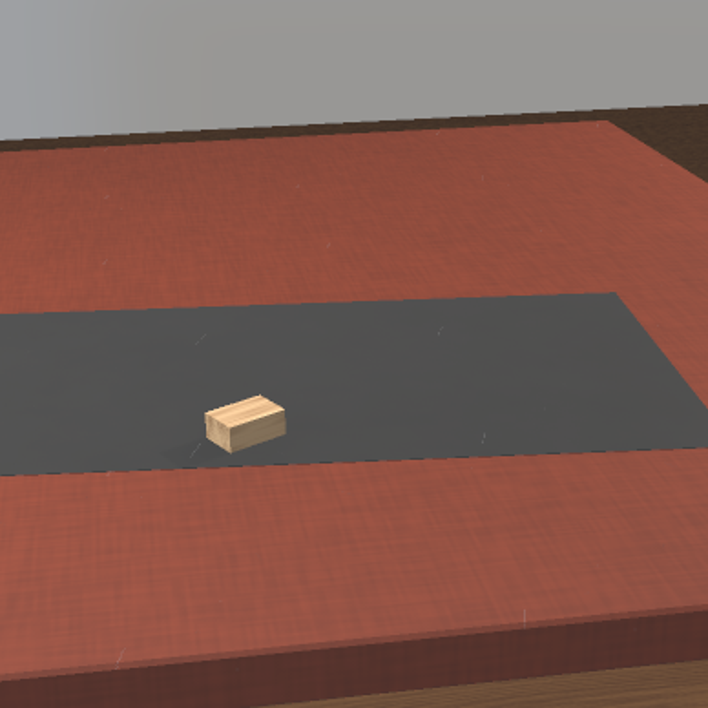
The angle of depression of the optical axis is 23 deg.
